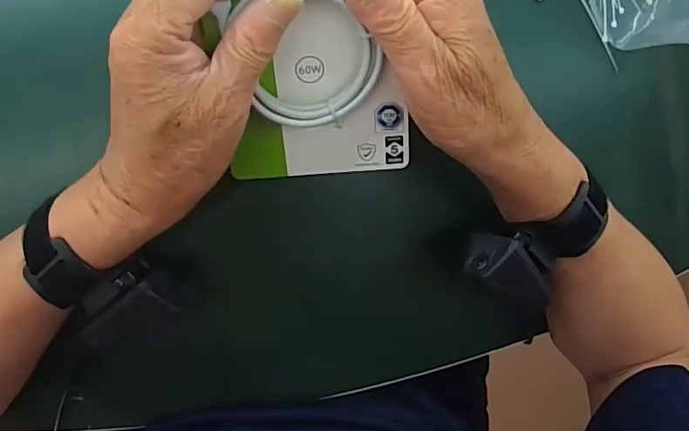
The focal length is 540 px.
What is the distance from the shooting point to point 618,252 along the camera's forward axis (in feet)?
1.002

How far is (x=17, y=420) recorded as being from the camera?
312 millimetres

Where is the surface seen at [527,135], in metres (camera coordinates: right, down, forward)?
(0.094, -0.038, 0.258)

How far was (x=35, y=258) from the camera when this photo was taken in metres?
0.241

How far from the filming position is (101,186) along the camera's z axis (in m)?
0.244

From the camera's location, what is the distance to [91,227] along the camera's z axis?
23.9 cm

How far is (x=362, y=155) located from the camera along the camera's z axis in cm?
29.3

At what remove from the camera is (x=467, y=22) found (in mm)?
226

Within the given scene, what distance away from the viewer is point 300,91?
0.267m

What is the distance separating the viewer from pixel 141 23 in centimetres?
20.2
